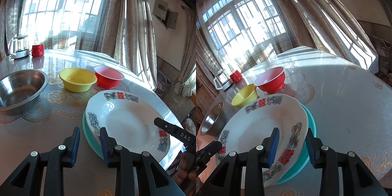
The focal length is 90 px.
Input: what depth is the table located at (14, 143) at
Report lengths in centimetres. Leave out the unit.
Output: 10
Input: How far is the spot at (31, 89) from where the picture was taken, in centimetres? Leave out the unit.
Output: 23
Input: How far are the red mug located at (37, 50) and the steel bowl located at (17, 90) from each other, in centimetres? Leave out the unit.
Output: 39
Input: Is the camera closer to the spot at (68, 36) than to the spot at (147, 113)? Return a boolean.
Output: False
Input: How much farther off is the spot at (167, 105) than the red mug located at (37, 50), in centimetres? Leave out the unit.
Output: 132
